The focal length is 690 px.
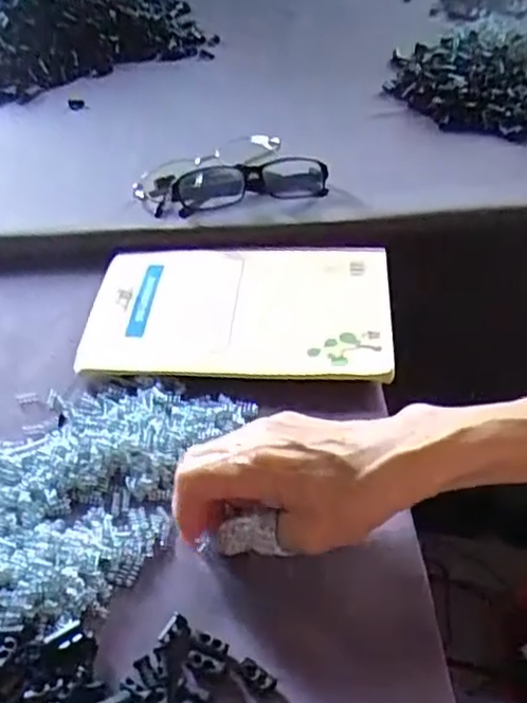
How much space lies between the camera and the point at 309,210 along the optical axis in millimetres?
575

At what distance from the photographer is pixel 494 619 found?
794mm

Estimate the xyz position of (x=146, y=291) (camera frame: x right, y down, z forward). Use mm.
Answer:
(-86, -44, 512)

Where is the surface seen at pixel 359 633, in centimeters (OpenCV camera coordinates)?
(4.6, 13.7, 33.1)

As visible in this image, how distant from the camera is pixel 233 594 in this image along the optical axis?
0.343 meters

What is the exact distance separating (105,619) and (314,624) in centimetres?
10.4

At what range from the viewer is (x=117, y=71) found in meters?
0.817

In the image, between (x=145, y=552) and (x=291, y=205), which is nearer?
(x=145, y=552)

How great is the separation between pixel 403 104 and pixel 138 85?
1.034ft

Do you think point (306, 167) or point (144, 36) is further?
point (144, 36)

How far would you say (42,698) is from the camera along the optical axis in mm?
308

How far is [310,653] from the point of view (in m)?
0.324

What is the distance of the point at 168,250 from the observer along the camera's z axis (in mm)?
552

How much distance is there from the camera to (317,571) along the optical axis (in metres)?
0.353

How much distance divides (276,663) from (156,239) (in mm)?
349

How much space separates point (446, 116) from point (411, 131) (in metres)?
0.035

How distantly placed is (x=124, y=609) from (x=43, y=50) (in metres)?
0.684

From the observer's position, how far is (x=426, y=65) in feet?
2.450

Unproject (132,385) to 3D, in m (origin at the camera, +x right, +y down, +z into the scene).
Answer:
(-0.085, 0.023, 0.452)

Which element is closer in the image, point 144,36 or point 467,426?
point 467,426

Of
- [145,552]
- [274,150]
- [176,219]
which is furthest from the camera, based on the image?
[274,150]

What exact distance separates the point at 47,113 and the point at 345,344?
466mm

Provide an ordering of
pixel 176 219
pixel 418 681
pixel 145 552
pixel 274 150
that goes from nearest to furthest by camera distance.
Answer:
1. pixel 418 681
2. pixel 145 552
3. pixel 176 219
4. pixel 274 150
